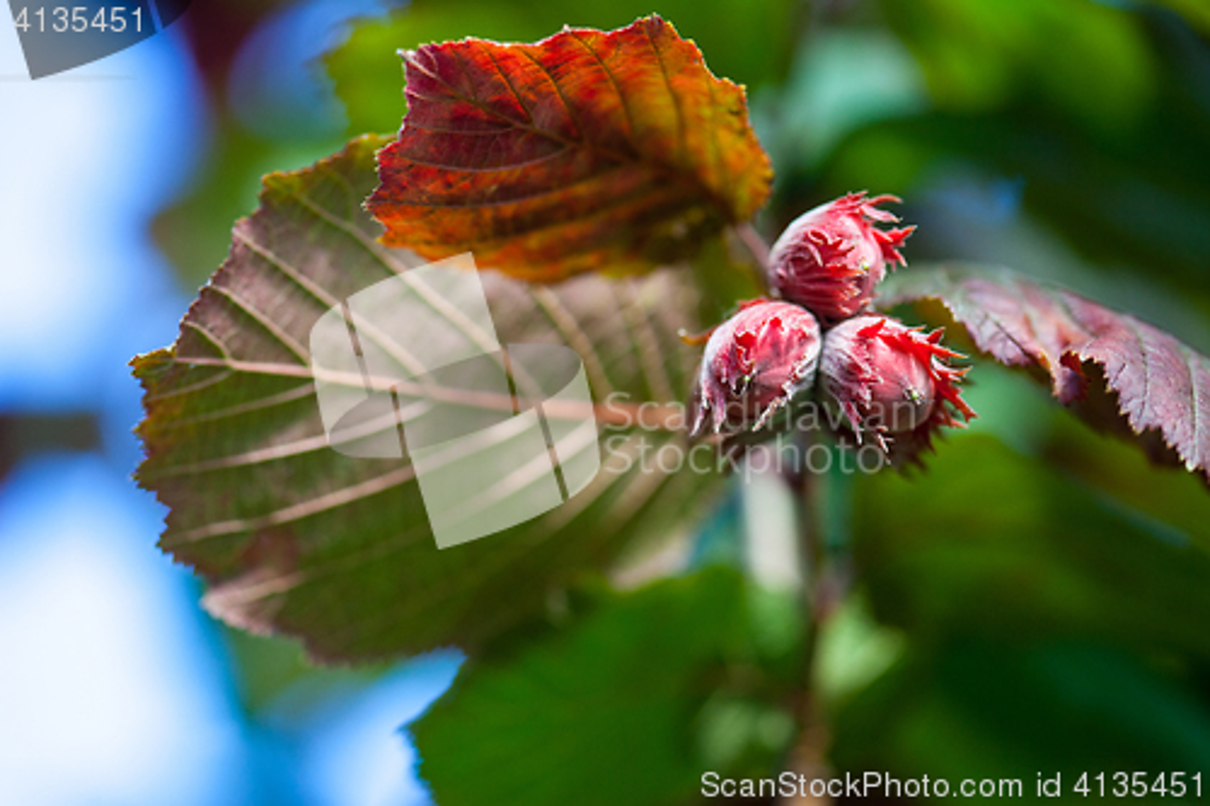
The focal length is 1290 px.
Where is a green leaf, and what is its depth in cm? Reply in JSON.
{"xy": [371, 511], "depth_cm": 25.5}
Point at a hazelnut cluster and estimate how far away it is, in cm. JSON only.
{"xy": [831, 342], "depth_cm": 20.4}
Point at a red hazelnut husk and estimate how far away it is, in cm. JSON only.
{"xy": [891, 383], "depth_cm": 19.5}
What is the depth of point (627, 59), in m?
0.211
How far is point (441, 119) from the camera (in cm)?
21.1
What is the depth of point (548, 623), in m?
0.286
